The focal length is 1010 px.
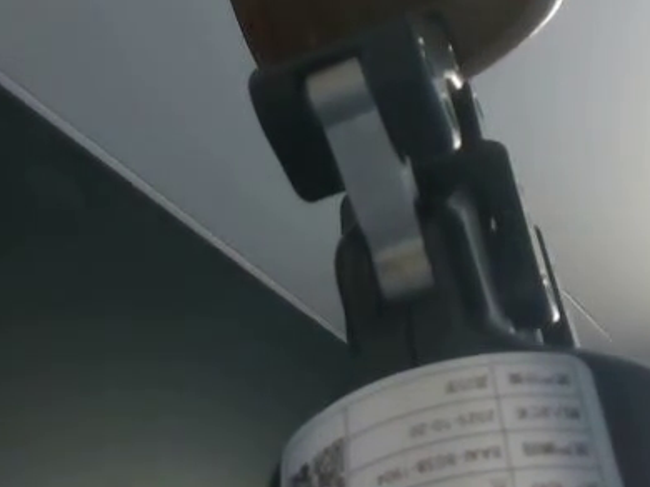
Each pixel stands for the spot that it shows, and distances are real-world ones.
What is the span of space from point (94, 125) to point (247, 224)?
21.7 centimetres

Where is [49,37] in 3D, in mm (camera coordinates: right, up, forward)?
(-264, 197, 959)

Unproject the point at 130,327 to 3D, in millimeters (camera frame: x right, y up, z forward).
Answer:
(-205, -89, 1067)

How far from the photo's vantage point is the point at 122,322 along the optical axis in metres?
1.061

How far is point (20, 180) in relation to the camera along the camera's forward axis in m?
1.011

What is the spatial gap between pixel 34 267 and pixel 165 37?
259mm

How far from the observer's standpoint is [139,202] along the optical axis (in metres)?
1.141

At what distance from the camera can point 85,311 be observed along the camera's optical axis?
3.364 ft

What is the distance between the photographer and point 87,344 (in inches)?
39.80

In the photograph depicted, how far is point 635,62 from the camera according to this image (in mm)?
966

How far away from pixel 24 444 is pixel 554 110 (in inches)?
23.54

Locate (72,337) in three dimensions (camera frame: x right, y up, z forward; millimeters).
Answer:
(-249, -93, 999)

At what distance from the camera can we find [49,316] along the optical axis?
0.984 meters

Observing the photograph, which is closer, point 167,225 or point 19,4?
point 19,4

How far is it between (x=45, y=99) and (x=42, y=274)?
0.592 feet

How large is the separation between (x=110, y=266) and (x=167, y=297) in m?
0.083

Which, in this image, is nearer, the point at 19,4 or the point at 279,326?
the point at 19,4

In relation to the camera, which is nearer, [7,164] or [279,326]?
[7,164]

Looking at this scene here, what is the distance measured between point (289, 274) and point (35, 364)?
0.378 meters

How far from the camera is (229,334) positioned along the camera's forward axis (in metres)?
1.193

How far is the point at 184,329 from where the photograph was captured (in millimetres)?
1132
